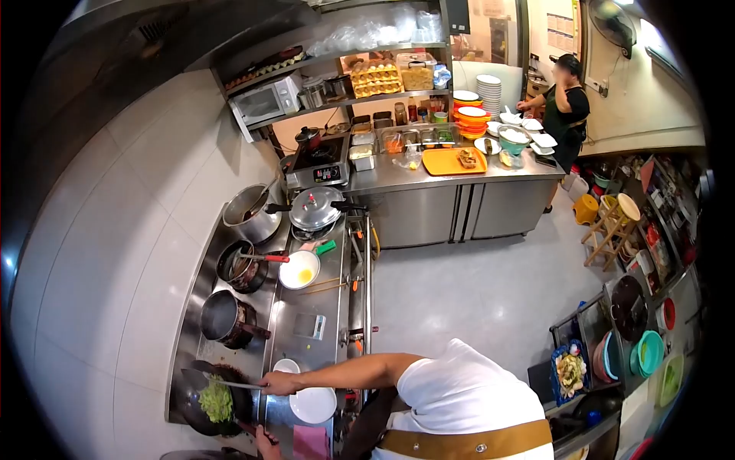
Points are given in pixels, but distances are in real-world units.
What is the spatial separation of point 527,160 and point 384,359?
149.7 cm

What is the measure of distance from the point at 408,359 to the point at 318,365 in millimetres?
563

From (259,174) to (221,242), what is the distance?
715mm

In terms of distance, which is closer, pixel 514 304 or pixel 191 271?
pixel 191 271

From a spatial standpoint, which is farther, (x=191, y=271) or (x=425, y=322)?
(x=425, y=322)

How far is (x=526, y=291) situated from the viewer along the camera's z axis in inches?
55.83

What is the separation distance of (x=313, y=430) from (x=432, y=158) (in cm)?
149.0

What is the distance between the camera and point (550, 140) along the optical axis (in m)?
1.120

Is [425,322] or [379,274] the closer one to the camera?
[425,322]

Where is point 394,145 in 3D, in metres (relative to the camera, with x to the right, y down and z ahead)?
(0.241, -0.570, 1.470)

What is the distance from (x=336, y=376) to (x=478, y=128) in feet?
5.266

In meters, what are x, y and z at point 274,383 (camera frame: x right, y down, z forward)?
(-0.204, 0.373, 0.466)

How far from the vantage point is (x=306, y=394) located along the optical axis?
0.721 m

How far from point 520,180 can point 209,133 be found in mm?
1991

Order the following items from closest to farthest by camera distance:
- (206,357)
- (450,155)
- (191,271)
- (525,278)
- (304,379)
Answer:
1. (304,379)
2. (206,357)
3. (191,271)
4. (450,155)
5. (525,278)

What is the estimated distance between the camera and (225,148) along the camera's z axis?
128.6 centimetres

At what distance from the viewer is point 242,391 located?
73.1 centimetres

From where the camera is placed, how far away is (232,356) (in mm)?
833

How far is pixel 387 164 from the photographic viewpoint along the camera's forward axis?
1.416 metres

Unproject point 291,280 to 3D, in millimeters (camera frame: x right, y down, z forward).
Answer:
(-290, 213, 991)

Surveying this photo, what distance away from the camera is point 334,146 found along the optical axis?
54.65 inches

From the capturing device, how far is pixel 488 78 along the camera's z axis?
1.225 m

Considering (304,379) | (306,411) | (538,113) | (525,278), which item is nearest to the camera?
(304,379)
